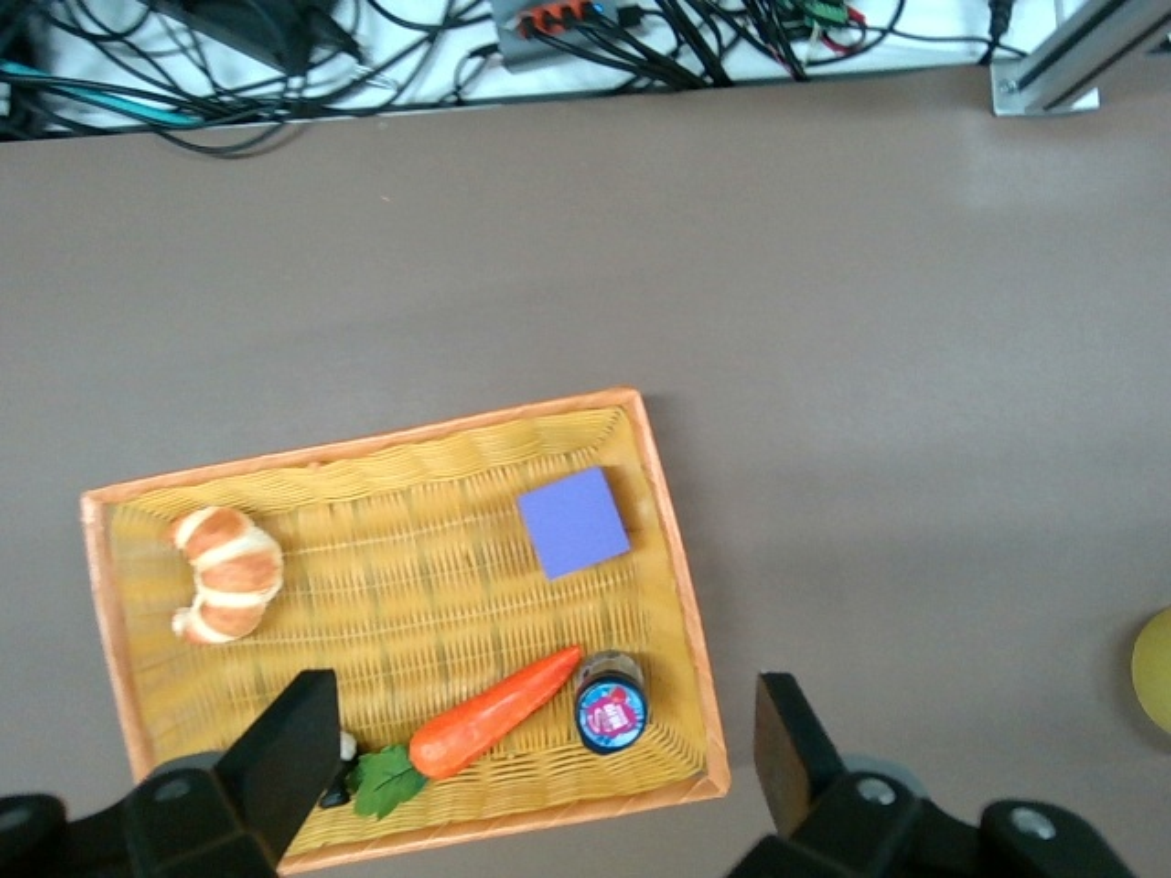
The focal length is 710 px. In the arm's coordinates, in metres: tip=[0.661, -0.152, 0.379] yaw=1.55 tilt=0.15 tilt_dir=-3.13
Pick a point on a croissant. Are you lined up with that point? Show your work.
Croissant: pixel (233, 556)
Going straight down, the gripper lands at: (580, 568)
Offset right in the picture ≈ -0.243 m
Offset up in the picture ≈ 0.009 m
Picture right, in the arm's axes = (cos(yaw), sin(yaw)) = (cos(1.55), sin(1.55)) = (0.021, 1.000)
Picture up, in the arm's axes = (-sin(yaw), cos(yaw)) = (-1.000, 0.021)
Move = offset right · picture right + offset up · picture up = -0.243 · (0.021, 1.000) + 0.009 · (-1.000, 0.021) = (-0.014, -0.243) m
Target = tip + move = (0.661, -0.152) + (-0.014, -0.243) = (0.647, -0.395) m
Length of the move = √((-0.014)² + (-0.243)²) = 0.243 m
Lined up (within 0.02 m)? 0.243 ≥ 0.02, so no
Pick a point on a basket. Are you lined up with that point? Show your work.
Basket: pixel (416, 593)
Going straight down, the gripper lands at: (580, 568)
Offset right in the picture ≈ -0.127 m
Offset up in the picture ≈ -0.024 m
Picture right, in the arm's axes = (cos(yaw), sin(yaw)) = (cos(1.55), sin(1.55)) = (0.021, 1.000)
Picture up, in the arm's axes = (-sin(yaw), cos(yaw)) = (-1.000, 0.021)
Move = offset right · picture right + offset up · picture up = -0.127 · (0.021, 1.000) + (-0.024) · (-1.000, 0.021) = (0.021, -0.128) m
Target = tip + move = (0.661, -0.152) + (0.021, -0.128) = (0.682, -0.280) m
Length of the move = √(0.021² + (-0.128)²) = 0.130 m
Lined up (within 0.02 m)? 0.130 ≥ 0.02, so no
